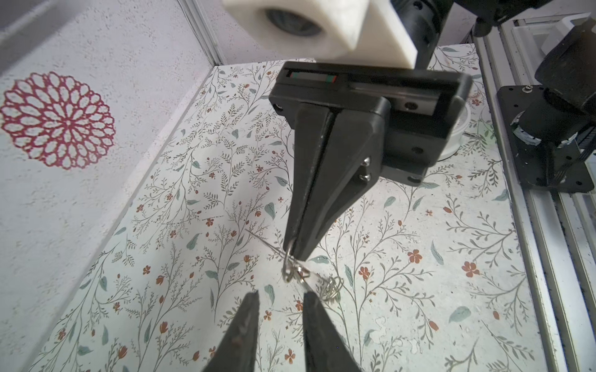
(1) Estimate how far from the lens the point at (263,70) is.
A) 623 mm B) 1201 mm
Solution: A) 623 mm
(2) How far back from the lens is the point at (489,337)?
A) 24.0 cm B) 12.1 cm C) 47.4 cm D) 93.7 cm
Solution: A) 24.0 cm
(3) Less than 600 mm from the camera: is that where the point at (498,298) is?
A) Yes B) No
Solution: A) Yes
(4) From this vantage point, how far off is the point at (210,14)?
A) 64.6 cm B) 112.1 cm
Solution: A) 64.6 cm
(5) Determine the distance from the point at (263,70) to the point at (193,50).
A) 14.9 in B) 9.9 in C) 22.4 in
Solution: B) 9.9 in
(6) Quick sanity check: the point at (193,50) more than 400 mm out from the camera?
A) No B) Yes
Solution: B) Yes
